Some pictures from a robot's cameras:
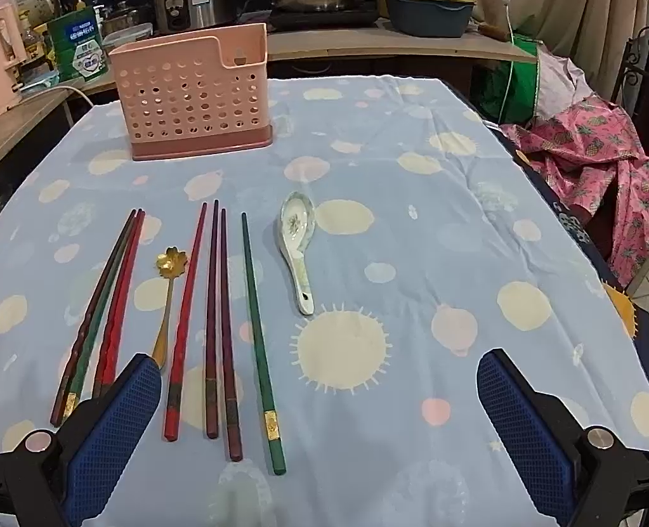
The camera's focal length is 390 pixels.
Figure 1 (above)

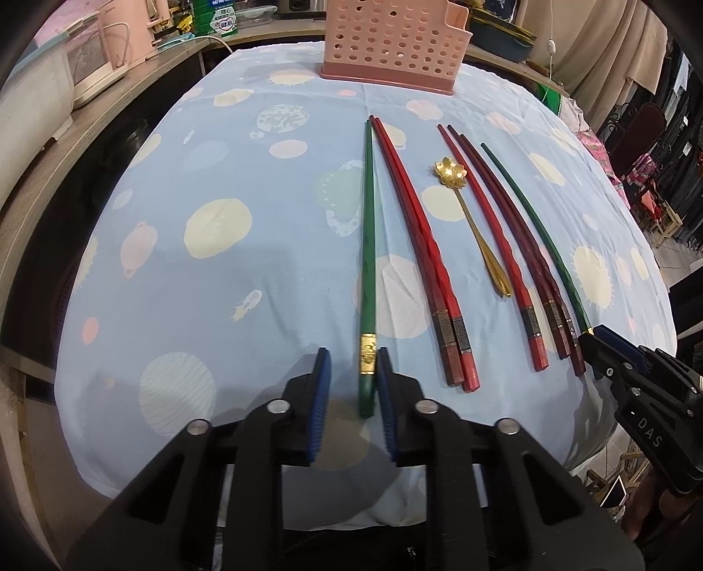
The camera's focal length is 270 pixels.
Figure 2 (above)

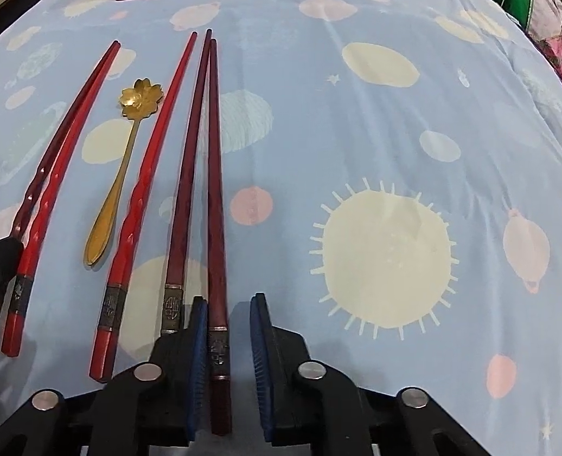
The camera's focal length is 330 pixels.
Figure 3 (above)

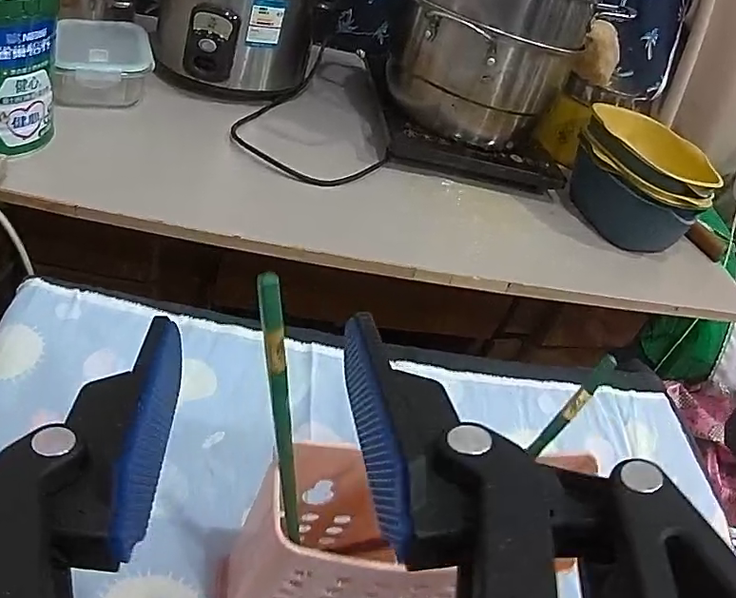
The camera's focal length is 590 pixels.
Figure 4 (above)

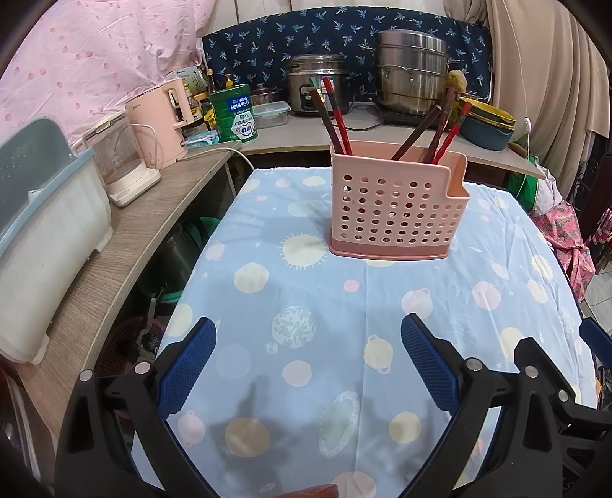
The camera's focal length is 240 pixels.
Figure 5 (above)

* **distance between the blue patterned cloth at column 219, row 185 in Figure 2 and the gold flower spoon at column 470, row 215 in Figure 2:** 7.2in
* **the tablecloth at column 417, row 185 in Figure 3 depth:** 6.0in
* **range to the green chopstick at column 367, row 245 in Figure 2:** 6.1in
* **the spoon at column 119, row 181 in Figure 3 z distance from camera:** 6.0in
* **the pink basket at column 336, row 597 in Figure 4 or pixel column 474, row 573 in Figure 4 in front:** pixel column 474, row 573 in Figure 4
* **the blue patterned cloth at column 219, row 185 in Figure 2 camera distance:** 6.7in
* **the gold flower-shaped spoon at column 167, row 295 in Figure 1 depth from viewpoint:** 11.7in
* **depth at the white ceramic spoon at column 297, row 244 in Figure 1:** 13.0in
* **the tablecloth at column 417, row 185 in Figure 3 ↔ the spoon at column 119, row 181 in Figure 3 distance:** 5.8in
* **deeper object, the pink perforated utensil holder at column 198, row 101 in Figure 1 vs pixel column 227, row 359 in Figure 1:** the pink perforated utensil holder at column 198, row 101 in Figure 1
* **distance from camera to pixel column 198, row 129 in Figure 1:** 17.1in
